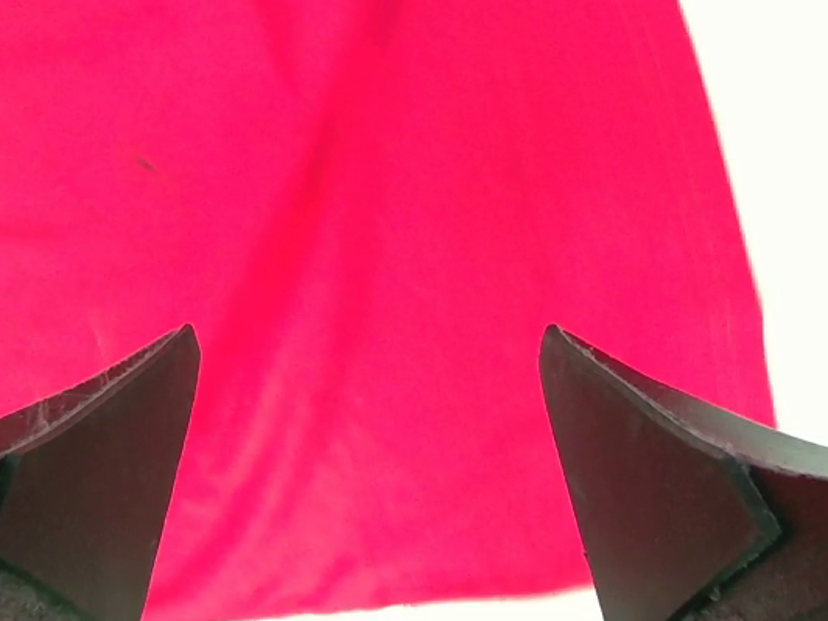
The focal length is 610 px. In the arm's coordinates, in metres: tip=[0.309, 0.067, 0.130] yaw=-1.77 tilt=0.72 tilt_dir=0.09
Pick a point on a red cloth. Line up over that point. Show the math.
Red cloth: at (363, 133)
Spot straight below the gripper: (434, 262)
Error right in the image ~ -0.030 m
Error up in the image ~ 0.054 m
Image right, in the arm's axes = (cos(yaw), sin(yaw)) = (cos(-1.77), sin(-1.77)) = (-0.198, -0.980)
Image up, in the arm's axes = (-sin(yaw), cos(yaw)) = (0.980, -0.198)
Move = error right * image right + error up * image up = -0.030 * (-0.198, -0.980) + 0.054 * (0.980, -0.198) = (0.059, 0.019) m
Goal = tip + move = (0.309, 0.067) + (0.059, 0.019) = (0.368, 0.086) m
Distance to move = sqrt(0.059**2 + 0.019**2) = 0.062 m
Lined up before the move (within 0.02 m)? 0.062 >= 0.02, so no
